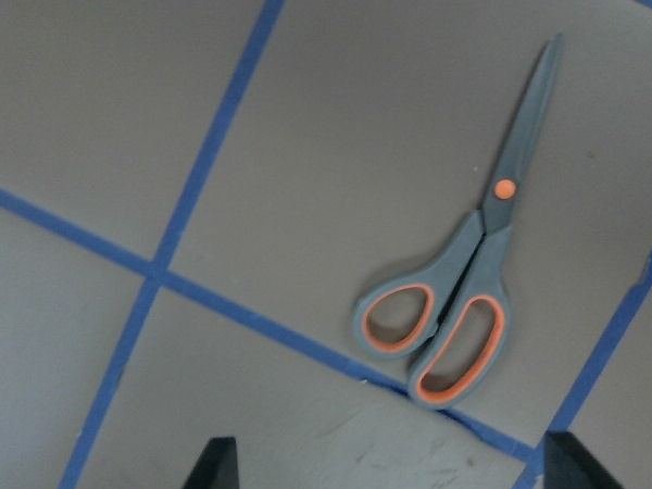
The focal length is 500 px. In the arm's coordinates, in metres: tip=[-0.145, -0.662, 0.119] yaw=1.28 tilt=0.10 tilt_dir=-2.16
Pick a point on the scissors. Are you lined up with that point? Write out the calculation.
Scissors: at (462, 277)
Going straight down, the gripper lands at: (394, 351)
Gap right in the picture ≈ 0.037 m
Gap up in the picture ≈ 0.039 m
Picture right, in the arm's axes = (cos(yaw), sin(yaw)) = (cos(1.28), sin(1.28)) = (0.287, 0.958)
Picture up, in the arm's axes = (-sin(yaw), cos(yaw)) = (-0.958, 0.287)
Move = gap right * picture right + gap up * picture up = 0.037 * (0.287, 0.958) + 0.039 * (-0.958, 0.287) = (-0.027, 0.047) m
Goal = tip + move = (-0.145, -0.662) + (-0.027, 0.047) = (-0.172, -0.615) m
Distance to move = sqrt((-0.027)^2 + 0.047^2) = 0.054 m
Lined up (within 0.02 m)? 0.054 >= 0.02, so no
